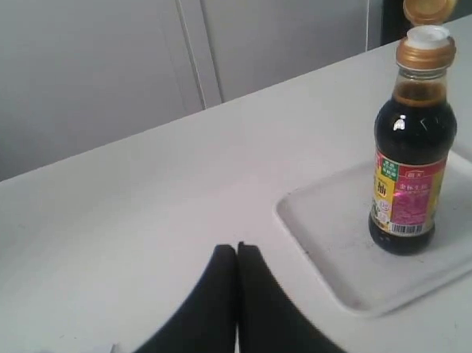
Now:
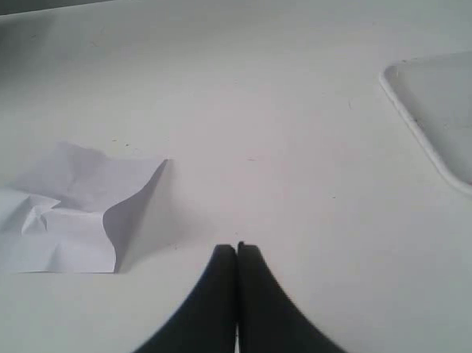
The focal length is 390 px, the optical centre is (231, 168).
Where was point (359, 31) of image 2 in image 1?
[251, 165]
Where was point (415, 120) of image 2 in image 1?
[306, 252]
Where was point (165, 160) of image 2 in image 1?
[114, 345]
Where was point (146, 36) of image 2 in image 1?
[71, 206]
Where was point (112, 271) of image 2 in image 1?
out of view
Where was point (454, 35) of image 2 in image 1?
[322, 156]
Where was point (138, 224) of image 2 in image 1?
out of view
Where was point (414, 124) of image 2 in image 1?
[306, 256]
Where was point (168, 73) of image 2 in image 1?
[98, 244]
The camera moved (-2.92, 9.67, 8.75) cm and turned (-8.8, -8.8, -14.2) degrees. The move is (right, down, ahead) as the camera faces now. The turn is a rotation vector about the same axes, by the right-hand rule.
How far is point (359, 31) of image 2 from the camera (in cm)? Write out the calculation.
Same point in image 1: (251, 165)
Lens distortion: small
With the camera's turn undone = (251, 165) rotated by (8.8, 8.8, 14.2) degrees = (320, 117)
Disparity in y = 117 - 31 = 86 px
Pixels from centre = 117 - 168 = -51 px
Depth = (focal length * move down - pixels from centre * move ahead) / disparity = (390 * 9.67 - (-51) * 8.75) / 86 = (3771.3 - (-446.25)) / 86 = 4217.55 / 86 = 49.0 cm
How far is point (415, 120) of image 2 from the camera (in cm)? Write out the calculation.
Same point in image 1: (306, 252)
Lens distortion: small
With the camera's turn undone = (306, 252) rotated by (8.8, 8.8, 14.2) degrees = (351, 217)
Disparity in y = 217 - 120 = 97 px
Pixels from centre = 217 - 168 = 49 px
Depth = (focal length * move down - pixels from centre * move ahead) / disparity = (390 * 9.67 - 49 * 8.75) / 97 = (3771.3 - 428.75) / 97 = 3342.55 / 97 = 34.5 cm
